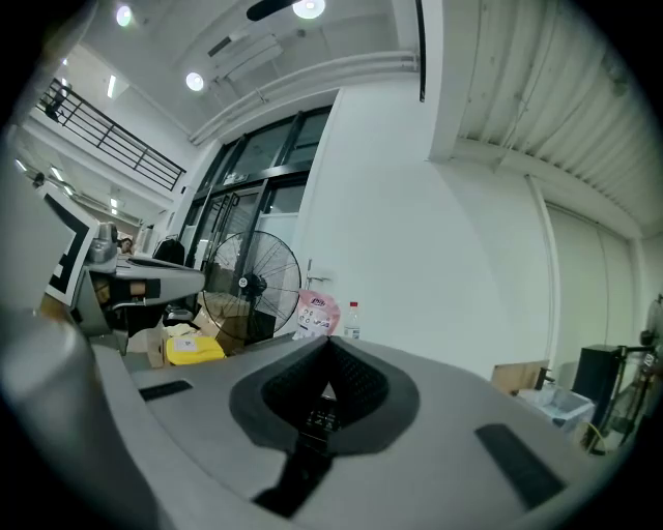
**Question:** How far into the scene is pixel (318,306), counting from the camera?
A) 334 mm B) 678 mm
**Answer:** B

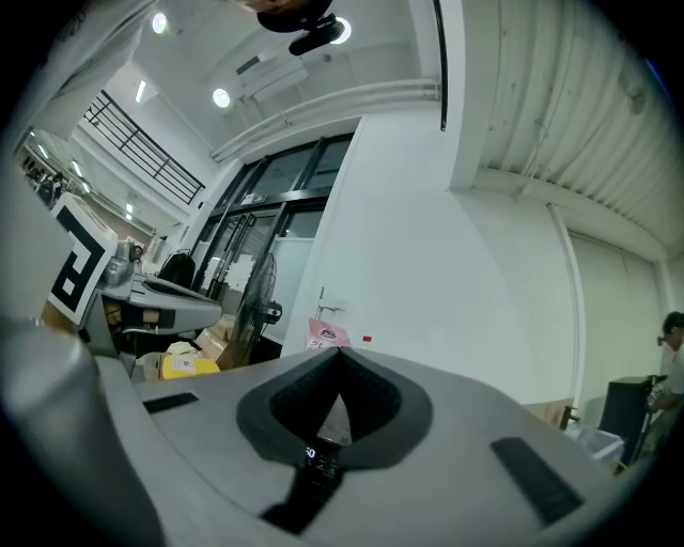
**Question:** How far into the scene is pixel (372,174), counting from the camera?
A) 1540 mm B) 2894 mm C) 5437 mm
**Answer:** A

